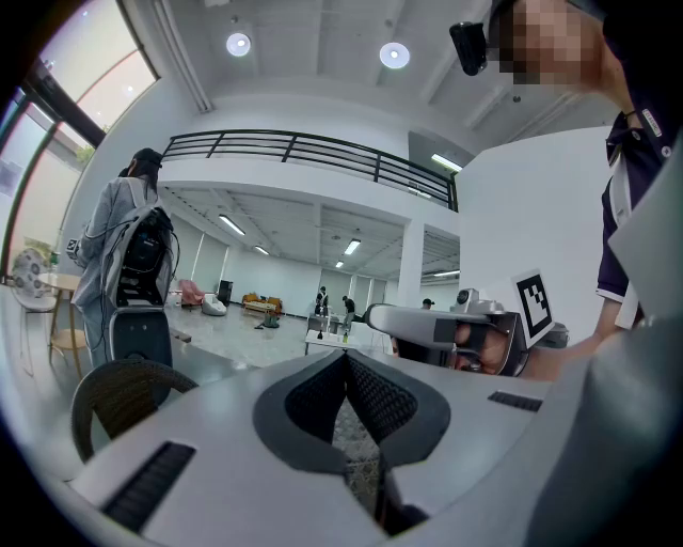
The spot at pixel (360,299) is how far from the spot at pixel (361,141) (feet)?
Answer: 16.0 feet.
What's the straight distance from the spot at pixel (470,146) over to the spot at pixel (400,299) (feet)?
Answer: 13.7 feet.
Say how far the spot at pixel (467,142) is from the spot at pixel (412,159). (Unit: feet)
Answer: 5.5 feet.
